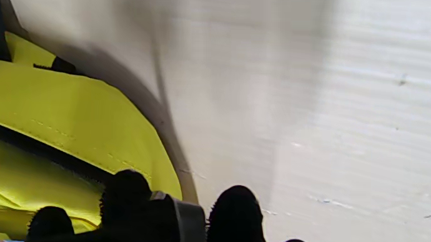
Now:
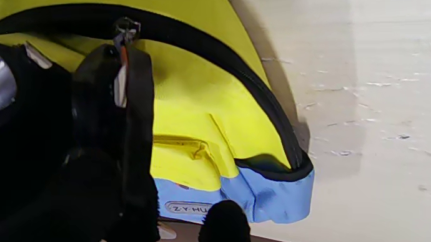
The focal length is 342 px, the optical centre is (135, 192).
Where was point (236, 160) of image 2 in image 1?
out of view
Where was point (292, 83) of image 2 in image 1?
[205, 193]
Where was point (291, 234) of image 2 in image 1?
out of view
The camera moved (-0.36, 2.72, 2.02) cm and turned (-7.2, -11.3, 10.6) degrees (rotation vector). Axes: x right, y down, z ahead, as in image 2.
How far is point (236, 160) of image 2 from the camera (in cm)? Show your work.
Same point in image 1: out of view, so can't triangulate
Estimated depth ~ 27.7 cm
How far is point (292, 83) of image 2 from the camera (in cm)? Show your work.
Same point in image 1: (205, 193)
Lens distortion: small
With the camera's turn undone = (205, 193) rotated by (7.2, 11.3, -10.6) degrees = (275, 128)
Parallax in y = 128 - 83 = 45 px
Pixels from centre = 128 - 192 = -64 px
Depth = (focal length * move down - pixels from centre * move ahead) / parallax = (342 * 2.72 - (-64) * 2.02) / 45 = (930.24 - (-129.28)) / 45 = 1059.52 / 45 = 23.5 cm
